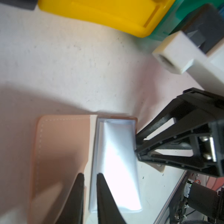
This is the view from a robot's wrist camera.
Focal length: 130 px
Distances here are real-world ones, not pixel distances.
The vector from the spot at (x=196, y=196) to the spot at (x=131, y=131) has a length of 0.332 meters.
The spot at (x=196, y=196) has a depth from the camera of 0.375 meters.
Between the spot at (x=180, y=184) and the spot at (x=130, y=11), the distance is 0.414 meters.
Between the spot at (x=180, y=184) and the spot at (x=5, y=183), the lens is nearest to the spot at (x=5, y=183).
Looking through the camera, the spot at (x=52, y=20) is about 0.087 meters away.
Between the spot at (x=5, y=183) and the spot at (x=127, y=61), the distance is 0.163 meters.
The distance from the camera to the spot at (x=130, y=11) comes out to 0.105 meters.
